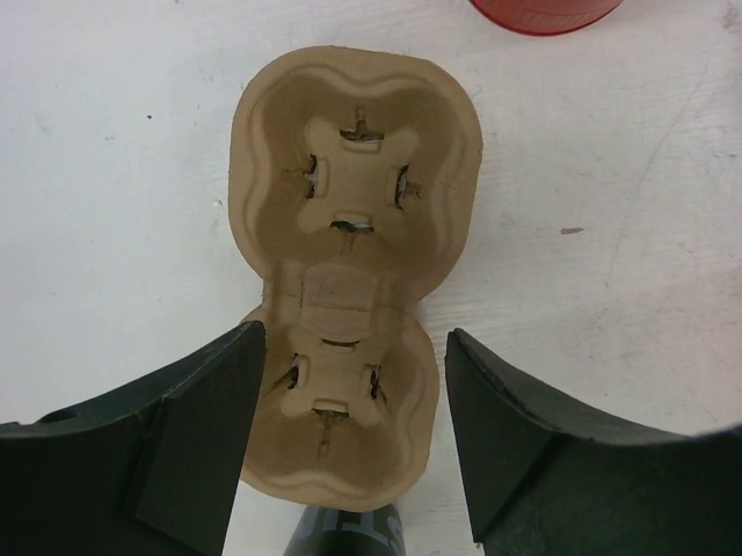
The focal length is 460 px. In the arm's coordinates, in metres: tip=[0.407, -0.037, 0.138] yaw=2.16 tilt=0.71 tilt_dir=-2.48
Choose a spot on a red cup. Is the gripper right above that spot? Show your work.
Red cup: pixel (526, 23)
Going straight down, the gripper lands at: (367, 298)
Gap right in the image: about 0.076 m
Gap up in the image: about 0.131 m
Image right, in the arm's axes = (cos(yaw), sin(yaw)) = (cos(2.16), sin(2.16)) = (-0.556, 0.831)
Image up, in the arm's axes = (-sin(yaw), cos(yaw)) = (-0.831, -0.556)
Move = gap right * image right + gap up * image up = 0.076 * (-0.556, 0.831) + 0.131 * (-0.831, -0.556) = (-0.151, -0.010) m
Goal = tip + move = (0.407, -0.037) + (-0.151, -0.010) = (0.256, -0.047) m
Length of the move = sqrt((-0.151)^2 + (-0.010)^2) = 0.151 m
Lined up (within 0.02 m)? 0.151 >= 0.02, so no
